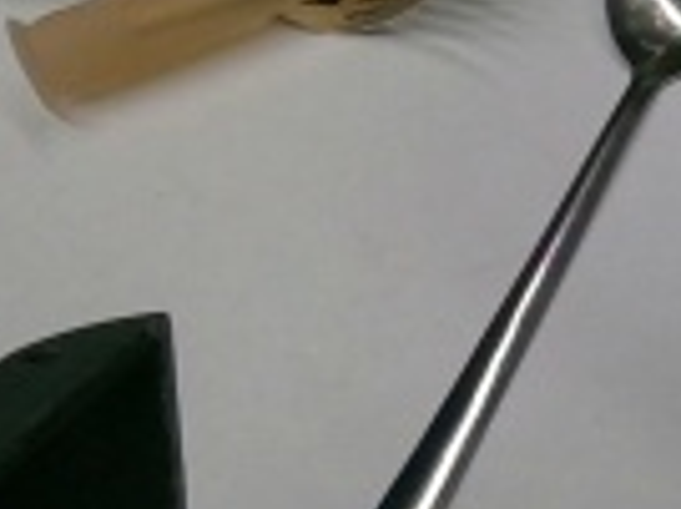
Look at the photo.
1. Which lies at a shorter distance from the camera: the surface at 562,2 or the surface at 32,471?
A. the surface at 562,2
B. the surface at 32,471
B. the surface at 32,471
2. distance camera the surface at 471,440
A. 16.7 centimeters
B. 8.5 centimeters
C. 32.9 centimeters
A. 16.7 centimeters
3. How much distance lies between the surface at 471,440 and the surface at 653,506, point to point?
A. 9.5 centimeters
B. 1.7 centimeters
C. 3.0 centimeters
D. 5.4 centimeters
C. 3.0 centimeters
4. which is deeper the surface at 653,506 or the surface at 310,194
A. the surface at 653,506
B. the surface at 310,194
B. the surface at 310,194
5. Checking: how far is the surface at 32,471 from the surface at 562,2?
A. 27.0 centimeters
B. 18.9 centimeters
B. 18.9 centimeters
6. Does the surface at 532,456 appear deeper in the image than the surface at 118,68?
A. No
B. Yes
A. No
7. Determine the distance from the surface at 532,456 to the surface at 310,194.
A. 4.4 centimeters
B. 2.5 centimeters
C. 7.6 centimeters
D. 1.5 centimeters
C. 7.6 centimeters
